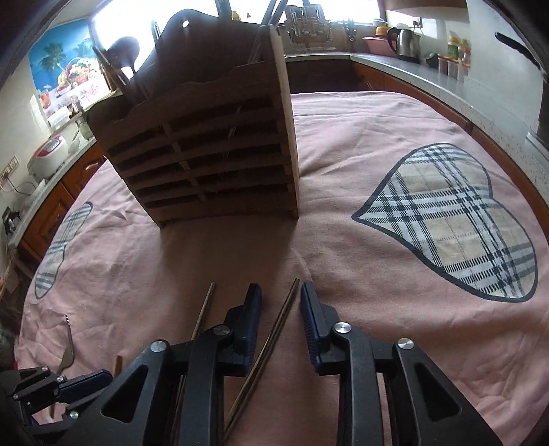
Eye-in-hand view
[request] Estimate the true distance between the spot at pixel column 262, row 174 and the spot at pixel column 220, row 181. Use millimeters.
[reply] approx 31 millimeters
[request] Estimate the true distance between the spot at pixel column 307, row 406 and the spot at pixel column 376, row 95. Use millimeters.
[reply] approx 491 millimeters
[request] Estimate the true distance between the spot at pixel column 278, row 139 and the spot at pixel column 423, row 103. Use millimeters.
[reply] approx 407 millimeters
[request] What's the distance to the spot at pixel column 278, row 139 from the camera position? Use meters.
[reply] It's 0.114 meters away.
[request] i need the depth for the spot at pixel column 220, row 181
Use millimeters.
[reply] 141 millimeters from the camera.
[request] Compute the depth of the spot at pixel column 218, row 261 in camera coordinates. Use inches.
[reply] I'd say 5.8 inches.
